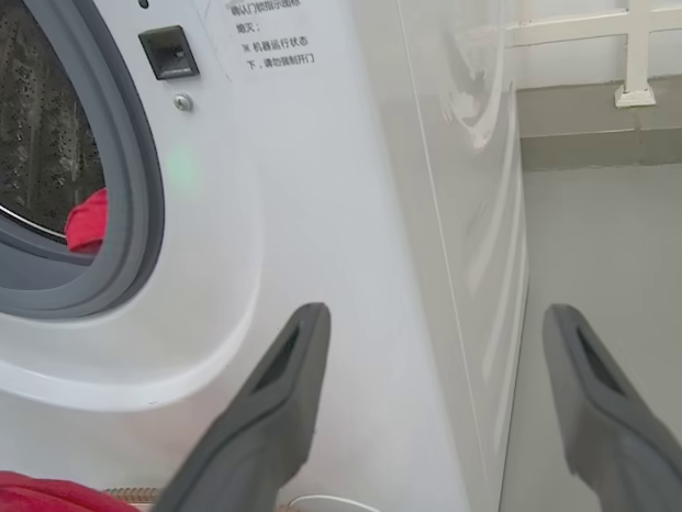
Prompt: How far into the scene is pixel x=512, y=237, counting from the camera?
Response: ~602 mm.

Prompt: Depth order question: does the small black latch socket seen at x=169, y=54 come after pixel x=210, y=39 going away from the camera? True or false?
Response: True.

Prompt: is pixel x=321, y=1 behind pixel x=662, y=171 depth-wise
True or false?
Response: False.

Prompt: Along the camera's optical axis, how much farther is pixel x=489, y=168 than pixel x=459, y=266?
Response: ~111 mm.

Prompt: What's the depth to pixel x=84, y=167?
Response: ~708 mm.

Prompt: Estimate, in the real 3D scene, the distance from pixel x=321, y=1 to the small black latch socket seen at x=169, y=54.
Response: ~90 mm.

